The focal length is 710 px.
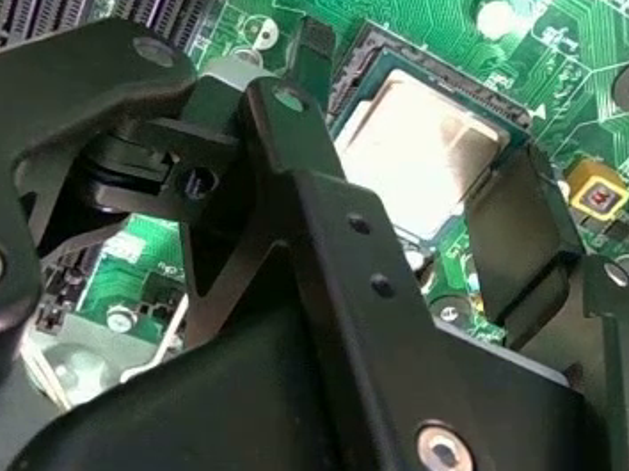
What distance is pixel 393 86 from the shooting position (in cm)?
14.3

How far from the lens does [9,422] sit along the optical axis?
6.7cm

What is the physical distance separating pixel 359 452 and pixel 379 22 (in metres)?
0.100

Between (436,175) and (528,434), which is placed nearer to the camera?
(528,434)

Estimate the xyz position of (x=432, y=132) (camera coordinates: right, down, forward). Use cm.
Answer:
(2.5, -2.2, 14.9)

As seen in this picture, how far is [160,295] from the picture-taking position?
0.185 m

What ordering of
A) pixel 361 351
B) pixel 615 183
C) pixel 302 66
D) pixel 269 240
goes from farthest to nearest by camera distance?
1. pixel 615 183
2. pixel 302 66
3. pixel 269 240
4. pixel 361 351

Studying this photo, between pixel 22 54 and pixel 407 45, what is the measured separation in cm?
7.7

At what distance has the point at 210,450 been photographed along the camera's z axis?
0.207 ft

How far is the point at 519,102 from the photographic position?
15.1cm

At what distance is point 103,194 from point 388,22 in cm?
7.0

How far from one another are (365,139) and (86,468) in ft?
0.347

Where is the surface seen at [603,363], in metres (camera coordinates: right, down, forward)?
(0.040, 0.018, 0.094)

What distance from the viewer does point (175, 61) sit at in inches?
4.30

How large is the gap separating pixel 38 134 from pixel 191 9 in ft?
0.214

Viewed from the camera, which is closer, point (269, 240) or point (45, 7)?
point (269, 240)

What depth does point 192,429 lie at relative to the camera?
6.4 centimetres

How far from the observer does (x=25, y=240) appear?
70 millimetres

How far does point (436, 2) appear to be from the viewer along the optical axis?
140 mm

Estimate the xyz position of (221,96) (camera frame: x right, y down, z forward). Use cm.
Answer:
(-1.5, -2.3, 11.9)

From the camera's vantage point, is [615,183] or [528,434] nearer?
[528,434]

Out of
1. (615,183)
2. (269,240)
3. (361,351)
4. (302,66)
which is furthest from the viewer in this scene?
(615,183)
